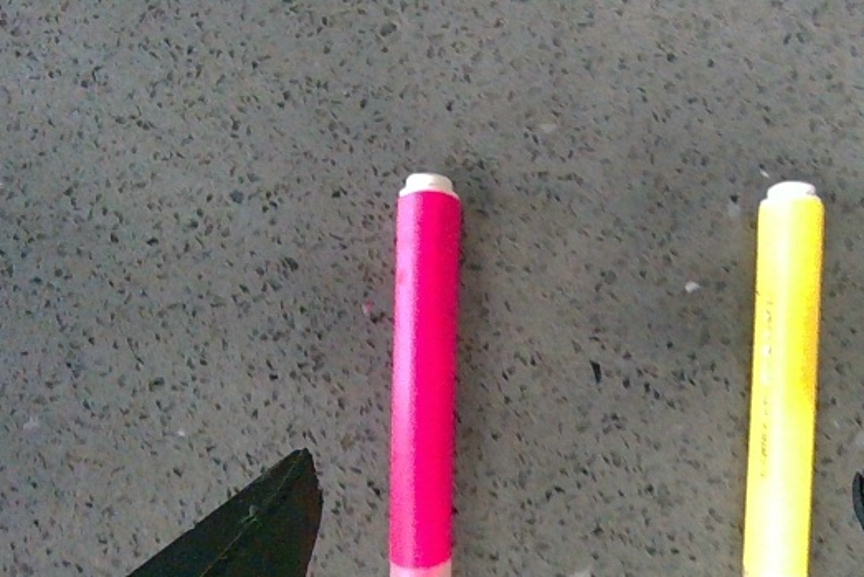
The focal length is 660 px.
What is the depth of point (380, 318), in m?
0.17
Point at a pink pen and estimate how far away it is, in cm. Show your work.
Pixel: (428, 205)
Edge pixels: (390, 443), (453, 444)
Apparent span = sqrt((453 - 390)**2 + (444 - 443)**2) = 63 px
Real span ~ 1.5 cm
Depth = focal length * real span / apparent span = 660 * 1.5 / 63 = 15.7 cm
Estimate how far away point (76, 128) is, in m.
0.18
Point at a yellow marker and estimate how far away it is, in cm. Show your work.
Pixel: (792, 210)
Edge pixels: (748, 446), (814, 449)
Apparent span = sqrt((814 - 748)**2 + (449 - 446)**2) = 66 px
Real span ~ 1.5 cm
Depth = focal length * real span / apparent span = 660 * 1.5 / 66 = 15.0 cm
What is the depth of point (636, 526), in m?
0.16
